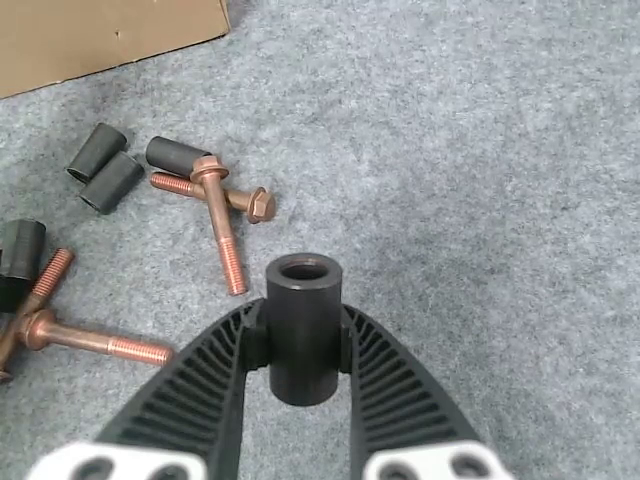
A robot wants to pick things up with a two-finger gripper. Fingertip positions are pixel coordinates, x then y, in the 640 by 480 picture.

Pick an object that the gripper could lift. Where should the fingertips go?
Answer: [[82, 215], [241, 177]]

